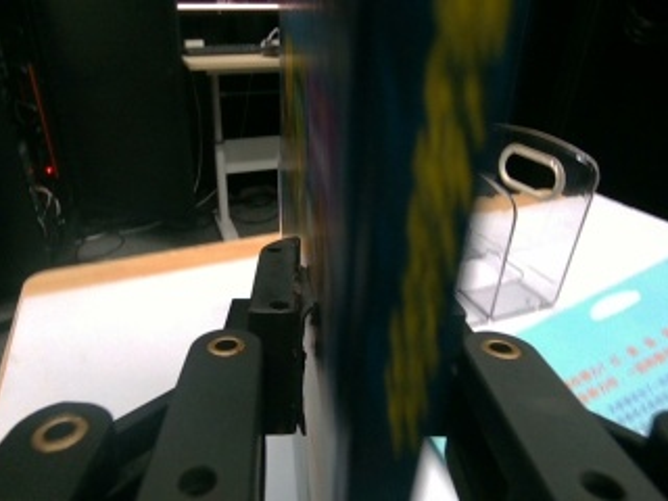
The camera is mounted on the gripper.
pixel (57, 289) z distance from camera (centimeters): 45.3
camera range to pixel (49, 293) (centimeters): 44.4
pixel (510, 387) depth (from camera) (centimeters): 6.6
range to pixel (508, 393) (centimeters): 6.5
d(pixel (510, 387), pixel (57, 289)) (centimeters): 50.1
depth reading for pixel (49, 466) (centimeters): 4.7
